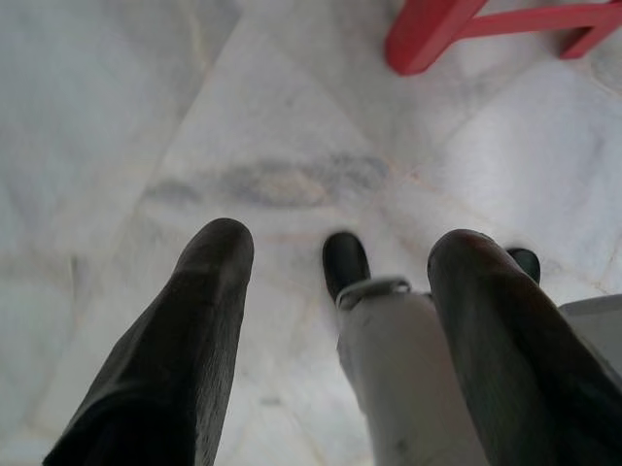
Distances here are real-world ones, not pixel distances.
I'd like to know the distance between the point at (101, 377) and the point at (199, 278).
0.022 m.
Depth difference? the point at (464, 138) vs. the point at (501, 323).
0.564 m.
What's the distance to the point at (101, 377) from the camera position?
0.061 m.
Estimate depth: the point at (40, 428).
0.630 m.
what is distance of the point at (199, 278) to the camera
0.072 m.
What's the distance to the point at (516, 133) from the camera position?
0.638 m.
